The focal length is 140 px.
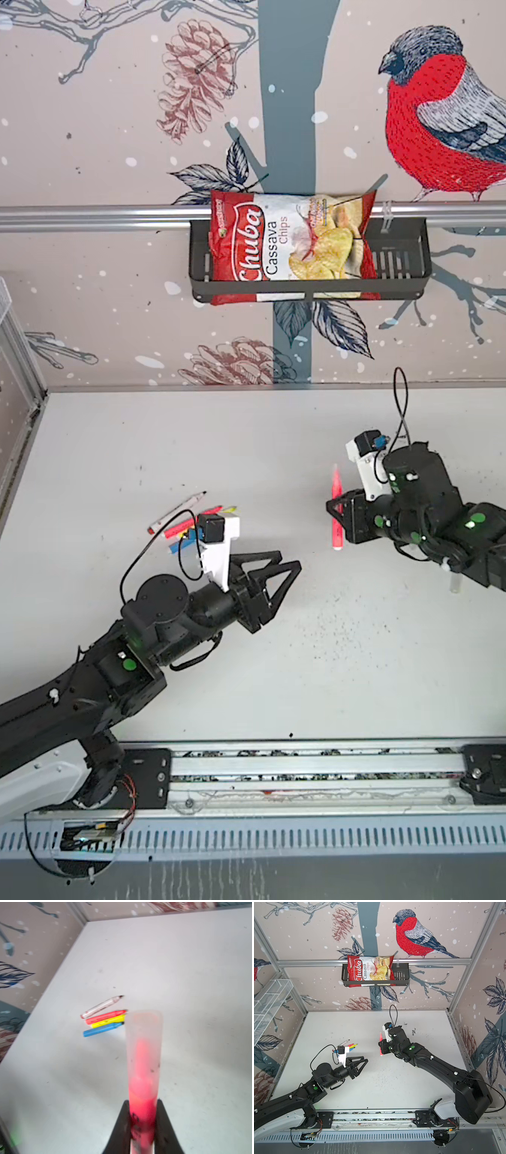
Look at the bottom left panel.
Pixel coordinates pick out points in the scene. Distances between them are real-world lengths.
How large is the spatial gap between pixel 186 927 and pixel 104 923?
0.346m

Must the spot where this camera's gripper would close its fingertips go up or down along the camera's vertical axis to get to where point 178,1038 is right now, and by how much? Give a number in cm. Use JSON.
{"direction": "up", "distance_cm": 2.9}

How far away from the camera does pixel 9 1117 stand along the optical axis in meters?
0.433

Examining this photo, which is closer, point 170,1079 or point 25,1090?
point 170,1079

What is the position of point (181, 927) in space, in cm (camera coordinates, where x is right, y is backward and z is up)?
(15.1, -36.6, 25.5)

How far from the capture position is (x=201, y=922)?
0.339 meters

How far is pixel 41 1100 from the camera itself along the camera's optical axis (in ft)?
1.295

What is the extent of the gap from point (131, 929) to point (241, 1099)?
512 millimetres

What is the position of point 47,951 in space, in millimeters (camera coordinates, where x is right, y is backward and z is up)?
(-315, -617, 295)

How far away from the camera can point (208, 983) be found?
0.908 ft

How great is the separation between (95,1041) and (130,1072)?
1.017 feet

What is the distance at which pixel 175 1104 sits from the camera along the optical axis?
0.237 m

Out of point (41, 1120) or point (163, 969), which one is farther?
point (41, 1120)

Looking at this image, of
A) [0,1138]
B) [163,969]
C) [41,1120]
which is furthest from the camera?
[0,1138]

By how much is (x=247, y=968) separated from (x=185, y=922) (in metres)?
0.212

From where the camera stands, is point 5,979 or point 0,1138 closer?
point 0,1138

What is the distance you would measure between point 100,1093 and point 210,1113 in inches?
8.48

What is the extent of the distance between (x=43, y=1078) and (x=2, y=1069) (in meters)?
0.223

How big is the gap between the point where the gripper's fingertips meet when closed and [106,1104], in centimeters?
23.4

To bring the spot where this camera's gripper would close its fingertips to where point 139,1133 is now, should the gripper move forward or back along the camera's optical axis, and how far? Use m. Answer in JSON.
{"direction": "back", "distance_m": 0.018}

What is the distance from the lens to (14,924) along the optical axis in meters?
0.525

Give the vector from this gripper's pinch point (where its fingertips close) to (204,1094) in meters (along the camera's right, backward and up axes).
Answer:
(0.119, -0.125, -0.054)

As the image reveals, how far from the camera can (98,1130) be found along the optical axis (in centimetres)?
29.2

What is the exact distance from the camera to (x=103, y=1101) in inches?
12.07

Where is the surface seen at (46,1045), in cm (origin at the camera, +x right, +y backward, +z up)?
(-23.6, -46.4, -4.8)

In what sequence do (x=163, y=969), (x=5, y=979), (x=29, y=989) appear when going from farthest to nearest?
1. (x=29, y=989)
2. (x=5, y=979)
3. (x=163, y=969)

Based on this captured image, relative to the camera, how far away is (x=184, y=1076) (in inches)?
9.59
